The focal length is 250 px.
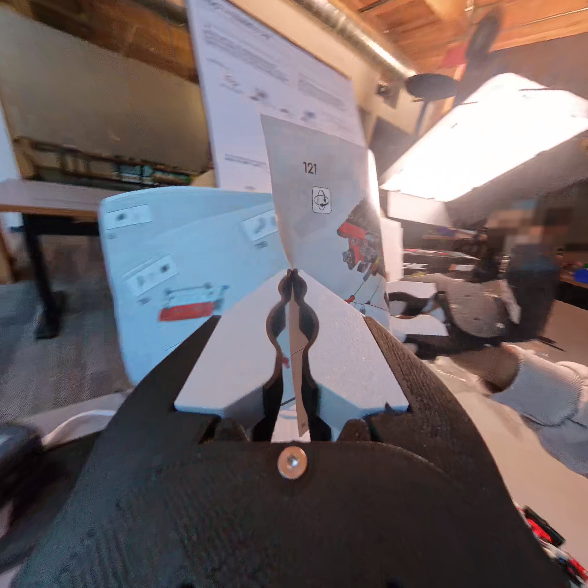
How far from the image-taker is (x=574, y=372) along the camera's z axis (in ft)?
0.888

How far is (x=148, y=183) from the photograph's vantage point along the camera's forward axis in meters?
3.241

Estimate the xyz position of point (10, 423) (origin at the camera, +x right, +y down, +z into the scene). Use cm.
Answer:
(-31.5, 14.4, 27.4)

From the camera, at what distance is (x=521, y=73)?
304.8cm

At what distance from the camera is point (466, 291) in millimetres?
275

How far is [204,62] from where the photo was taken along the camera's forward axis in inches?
10.59

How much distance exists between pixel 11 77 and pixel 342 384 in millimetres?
3899

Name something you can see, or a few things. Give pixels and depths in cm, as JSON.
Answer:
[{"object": "white board", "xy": [270, 79], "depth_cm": 32.2}, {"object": "instruction booklet", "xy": [321, 197], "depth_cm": 16.1}]

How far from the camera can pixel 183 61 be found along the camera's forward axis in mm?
3036

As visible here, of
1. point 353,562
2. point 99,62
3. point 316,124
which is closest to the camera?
point 353,562

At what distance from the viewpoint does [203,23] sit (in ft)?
0.899

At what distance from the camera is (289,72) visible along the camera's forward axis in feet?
1.133

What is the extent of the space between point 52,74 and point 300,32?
2588 millimetres

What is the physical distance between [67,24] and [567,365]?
174.59 inches

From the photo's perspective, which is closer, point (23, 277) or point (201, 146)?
point (23, 277)

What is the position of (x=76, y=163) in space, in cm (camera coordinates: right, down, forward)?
(-243.1, -145.6, 275.6)

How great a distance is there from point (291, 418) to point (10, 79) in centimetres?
380.5

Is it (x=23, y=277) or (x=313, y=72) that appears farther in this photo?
(x=23, y=277)
